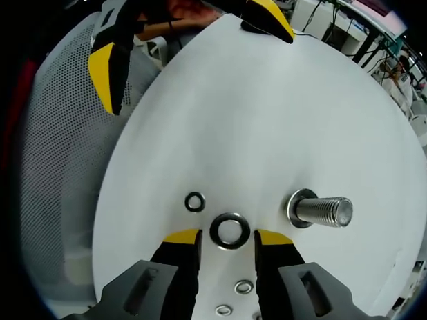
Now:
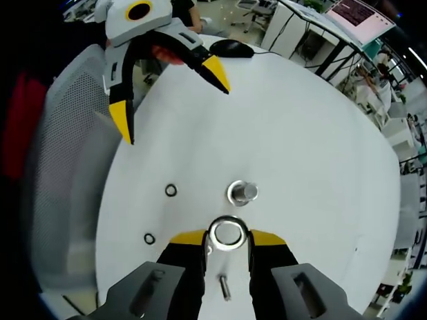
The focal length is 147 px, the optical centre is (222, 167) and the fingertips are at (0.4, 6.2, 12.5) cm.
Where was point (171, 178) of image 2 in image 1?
[195, 185]
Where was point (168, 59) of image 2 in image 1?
[190, 15]
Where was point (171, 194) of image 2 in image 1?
[195, 208]
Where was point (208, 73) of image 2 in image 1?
[257, 10]
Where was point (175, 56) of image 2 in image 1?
[201, 6]
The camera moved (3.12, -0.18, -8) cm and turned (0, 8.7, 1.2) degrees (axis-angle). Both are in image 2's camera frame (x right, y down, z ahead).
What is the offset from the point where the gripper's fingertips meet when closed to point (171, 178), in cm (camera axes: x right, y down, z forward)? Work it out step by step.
Same point in image 1: (195, 185)
Lens distortion: small
With the camera's turn undone = (195, 185) rotated by (0, -8.7, -1.2) degrees = (171, 187)
Parallax in y = 187 - 178 = 9 px, too small to triangulate
Depth: about 20.9 cm
Right of the camera: about -7.5 cm
Down from the camera: about 1.7 cm
Offset = (right, down, depth) - fingertips = (-7.5, 1.7, 20.9) - (0.4, 6.2, 12.5) = (-7.9, -4.5, 8.4) cm
Would the fingertips close on that exact spot? no
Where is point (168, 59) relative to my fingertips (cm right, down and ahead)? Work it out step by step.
Same point in image 1: (190, 15)
Lens distortion: too large to triangulate
Depth: about 14.9 cm
Right of the camera: about -7.3 cm
Down from the camera: about -14.5 cm
Offset = (right, down, depth) - fingertips = (-7.3, -14.5, 14.9) - (0.4, 6.2, 12.5) = (-7.7, -20.7, 2.4) cm
Would the fingertips close on that exact spot? no
